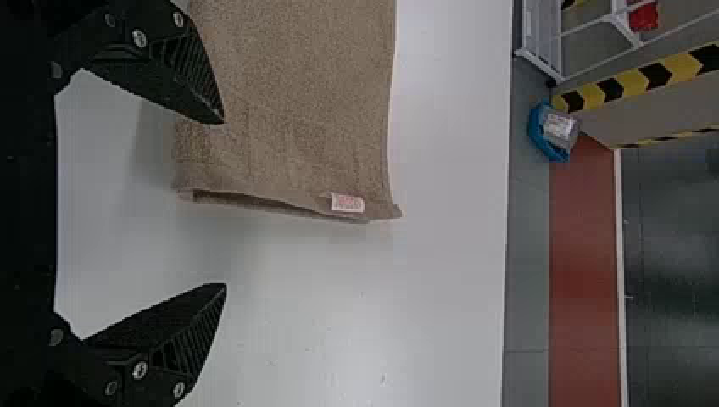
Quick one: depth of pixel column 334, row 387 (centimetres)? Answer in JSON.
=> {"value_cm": 27.4}
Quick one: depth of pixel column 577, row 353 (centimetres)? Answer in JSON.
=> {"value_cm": 204.6}
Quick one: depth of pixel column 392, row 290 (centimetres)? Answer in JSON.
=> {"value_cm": 31.4}
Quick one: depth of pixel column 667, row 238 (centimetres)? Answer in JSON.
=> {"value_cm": 308.4}
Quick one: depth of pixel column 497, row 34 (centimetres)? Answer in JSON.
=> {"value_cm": 44.6}
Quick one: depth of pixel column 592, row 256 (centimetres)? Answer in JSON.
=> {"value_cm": 227.4}
